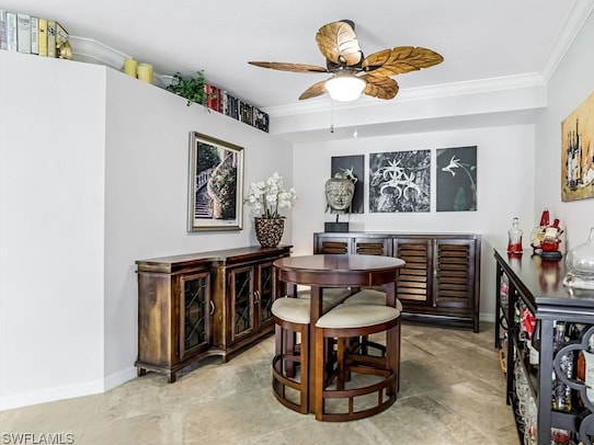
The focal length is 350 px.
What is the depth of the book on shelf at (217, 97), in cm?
353.5
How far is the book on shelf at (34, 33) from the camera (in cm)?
225.2
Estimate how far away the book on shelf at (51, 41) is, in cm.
229.7
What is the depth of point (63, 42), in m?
2.36
